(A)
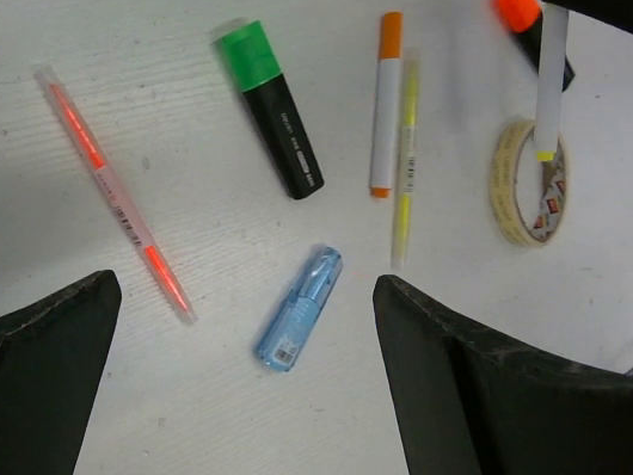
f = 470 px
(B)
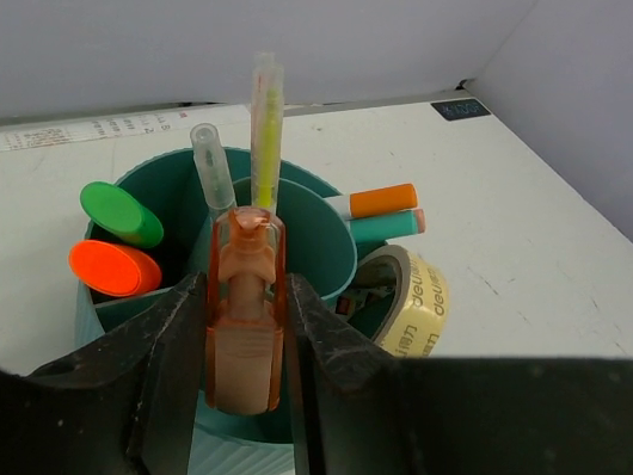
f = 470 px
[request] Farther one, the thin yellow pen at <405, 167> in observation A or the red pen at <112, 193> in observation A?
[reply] I'd go with the thin yellow pen.
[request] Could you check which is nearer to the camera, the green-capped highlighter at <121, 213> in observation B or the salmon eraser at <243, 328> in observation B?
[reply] The salmon eraser is in front.
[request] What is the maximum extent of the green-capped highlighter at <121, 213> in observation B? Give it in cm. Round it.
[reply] Best guess, 4 cm.
